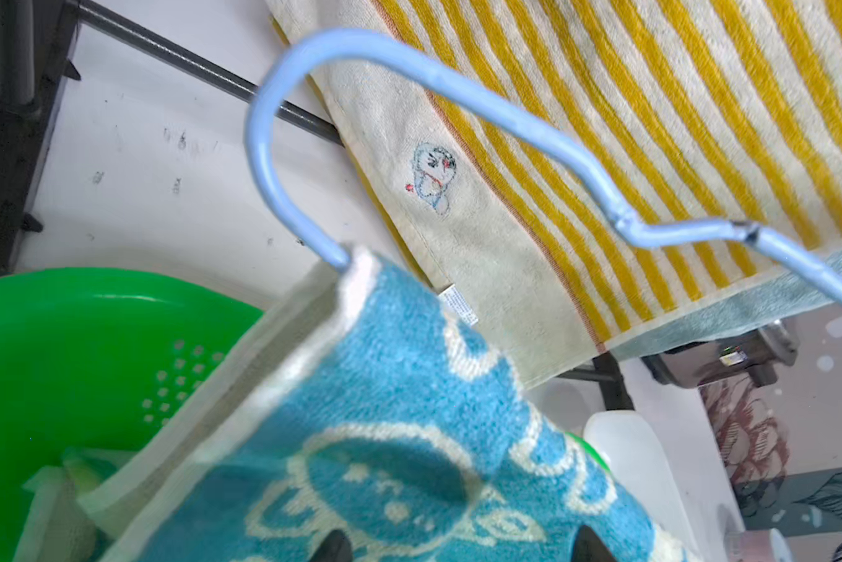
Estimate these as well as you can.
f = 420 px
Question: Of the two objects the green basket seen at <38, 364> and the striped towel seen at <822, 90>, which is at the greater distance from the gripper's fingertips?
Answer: The striped towel.

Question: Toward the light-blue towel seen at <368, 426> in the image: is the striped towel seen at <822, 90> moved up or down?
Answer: Down.

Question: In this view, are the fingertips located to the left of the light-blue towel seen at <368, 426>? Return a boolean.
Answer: False

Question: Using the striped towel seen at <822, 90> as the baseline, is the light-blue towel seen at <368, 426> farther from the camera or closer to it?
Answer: Closer.

